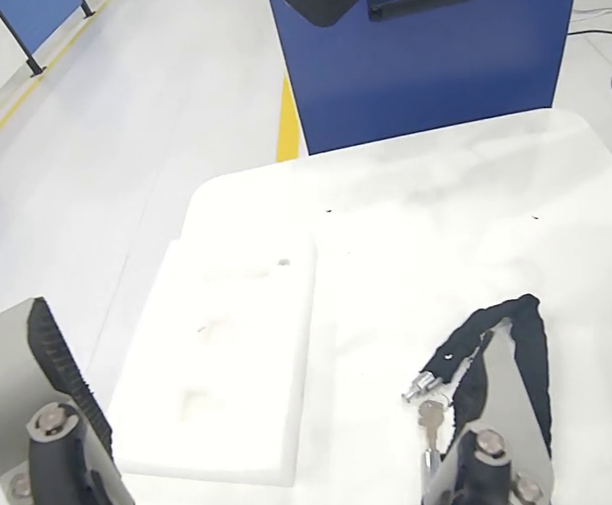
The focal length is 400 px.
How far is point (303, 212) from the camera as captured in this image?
598mm

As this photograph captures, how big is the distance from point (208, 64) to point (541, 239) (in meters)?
2.720

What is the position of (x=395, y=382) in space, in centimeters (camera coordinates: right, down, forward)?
(8.9, 12.7, 38.7)

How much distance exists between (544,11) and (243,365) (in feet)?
2.039

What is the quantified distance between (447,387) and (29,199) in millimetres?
2473

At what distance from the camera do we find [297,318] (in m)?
0.421

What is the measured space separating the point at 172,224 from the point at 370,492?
5.112ft

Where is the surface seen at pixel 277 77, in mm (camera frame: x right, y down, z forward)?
(-165, -974, 2380)

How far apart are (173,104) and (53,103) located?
1.298m

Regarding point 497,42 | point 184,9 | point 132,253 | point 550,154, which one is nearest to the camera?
point 550,154

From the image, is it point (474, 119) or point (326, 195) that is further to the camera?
point (474, 119)

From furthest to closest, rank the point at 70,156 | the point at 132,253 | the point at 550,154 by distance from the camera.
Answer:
the point at 70,156 → the point at 132,253 → the point at 550,154

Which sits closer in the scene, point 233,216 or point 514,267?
point 514,267

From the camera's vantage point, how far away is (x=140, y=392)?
401 millimetres

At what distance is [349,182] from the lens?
61.8cm

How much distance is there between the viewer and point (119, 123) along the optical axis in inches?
97.46

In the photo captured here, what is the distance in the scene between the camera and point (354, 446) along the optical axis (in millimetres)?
351

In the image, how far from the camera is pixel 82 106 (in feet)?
9.318

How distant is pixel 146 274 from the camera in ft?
5.004

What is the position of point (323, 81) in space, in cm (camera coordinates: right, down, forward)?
(2.6, -27.2, 68.4)

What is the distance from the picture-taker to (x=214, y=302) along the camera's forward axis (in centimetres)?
47.1

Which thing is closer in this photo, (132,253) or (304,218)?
(304,218)

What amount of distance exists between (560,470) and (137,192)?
1971mm
